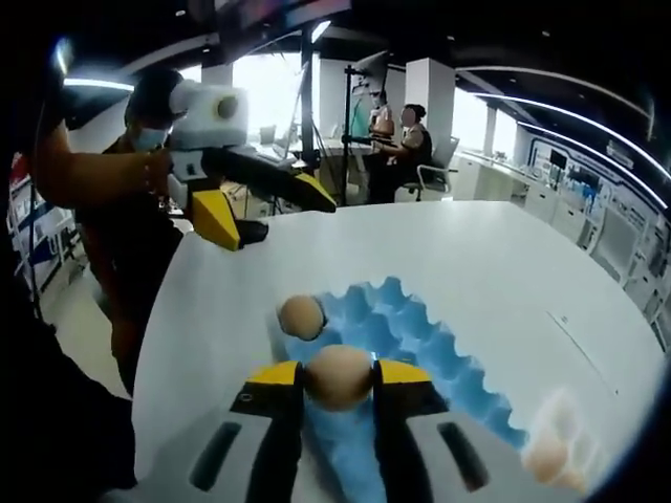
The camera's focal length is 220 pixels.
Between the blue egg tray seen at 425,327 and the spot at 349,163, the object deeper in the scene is the spot at 349,163.
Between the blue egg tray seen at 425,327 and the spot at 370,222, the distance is 296 mm.
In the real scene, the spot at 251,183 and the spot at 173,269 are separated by 244 mm, point to point.
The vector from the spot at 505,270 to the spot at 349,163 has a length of 1876 mm.
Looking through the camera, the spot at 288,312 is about 187 mm away.
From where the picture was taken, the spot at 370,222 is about 459 mm away.
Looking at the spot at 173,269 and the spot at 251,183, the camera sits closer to the spot at 251,183.
